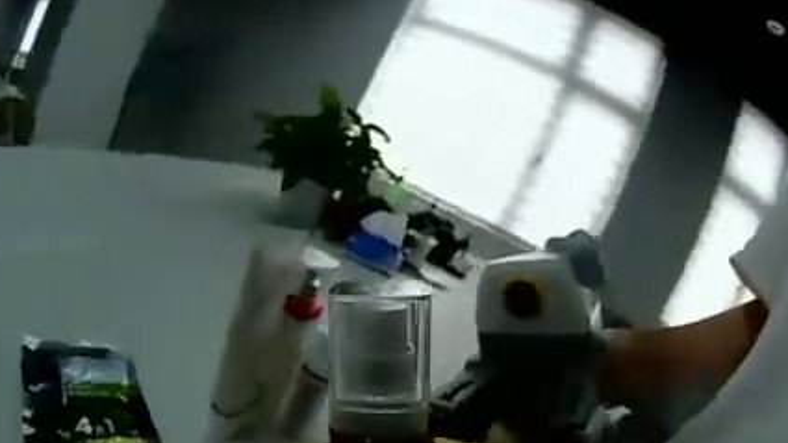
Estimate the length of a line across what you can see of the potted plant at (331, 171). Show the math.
True size ~ 29.3 cm
Edges: (306, 114), (347, 206)
Size in pixels = sqrt((347 - 306)**2 + (206 - 114)**2) = 101 px
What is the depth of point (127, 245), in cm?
53.2
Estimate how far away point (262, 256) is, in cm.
24.2
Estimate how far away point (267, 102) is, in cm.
255.0
